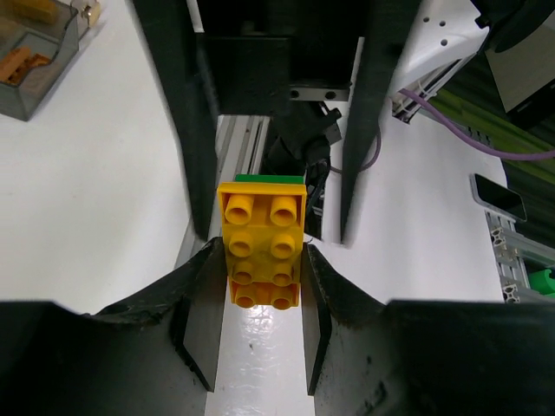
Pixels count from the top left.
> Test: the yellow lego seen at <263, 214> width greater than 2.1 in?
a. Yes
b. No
b. No
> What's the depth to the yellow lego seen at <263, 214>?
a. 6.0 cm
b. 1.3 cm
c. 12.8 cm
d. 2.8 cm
c. 12.8 cm
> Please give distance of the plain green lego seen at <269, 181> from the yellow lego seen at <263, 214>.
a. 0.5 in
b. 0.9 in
a. 0.5 in
